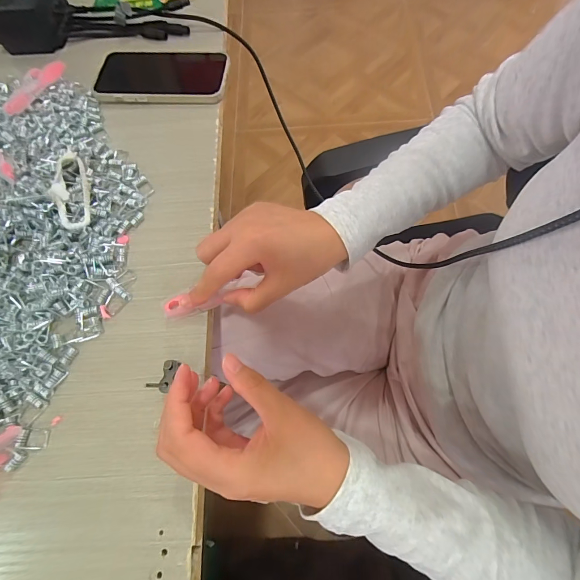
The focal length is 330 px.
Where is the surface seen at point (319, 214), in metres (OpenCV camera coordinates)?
(0.024, -0.060, 0.269)

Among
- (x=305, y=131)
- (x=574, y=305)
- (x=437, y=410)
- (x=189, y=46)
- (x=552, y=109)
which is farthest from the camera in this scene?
(x=305, y=131)

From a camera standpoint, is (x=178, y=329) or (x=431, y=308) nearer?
(x=178, y=329)

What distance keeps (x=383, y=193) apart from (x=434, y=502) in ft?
0.730

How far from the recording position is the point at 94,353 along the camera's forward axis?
0.884 feet

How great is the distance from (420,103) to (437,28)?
482 millimetres

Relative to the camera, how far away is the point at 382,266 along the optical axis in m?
0.413

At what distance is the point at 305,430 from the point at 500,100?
281 mm

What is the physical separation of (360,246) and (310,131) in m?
1.203

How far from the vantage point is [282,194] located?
1.224 m

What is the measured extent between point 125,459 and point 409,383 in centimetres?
28.3

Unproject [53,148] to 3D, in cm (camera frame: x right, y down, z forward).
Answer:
(-23.9, -14.4, 34.1)

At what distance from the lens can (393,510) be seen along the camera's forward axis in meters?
0.191

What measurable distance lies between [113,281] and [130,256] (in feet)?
0.093

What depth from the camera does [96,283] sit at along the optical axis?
0.934 ft

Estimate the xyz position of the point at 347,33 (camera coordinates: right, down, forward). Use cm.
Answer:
(25.3, -112.6, 148.5)

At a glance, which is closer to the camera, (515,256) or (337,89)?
(515,256)

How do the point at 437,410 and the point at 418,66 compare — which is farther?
the point at 418,66

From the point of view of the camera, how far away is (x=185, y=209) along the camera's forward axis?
0.319 meters

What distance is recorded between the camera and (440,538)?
19.6cm

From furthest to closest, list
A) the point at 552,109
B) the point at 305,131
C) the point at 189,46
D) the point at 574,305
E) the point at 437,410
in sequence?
1. the point at 305,131
2. the point at 189,46
3. the point at 437,410
4. the point at 552,109
5. the point at 574,305

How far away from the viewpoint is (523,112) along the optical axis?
0.239 m

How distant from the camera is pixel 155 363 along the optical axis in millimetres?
262
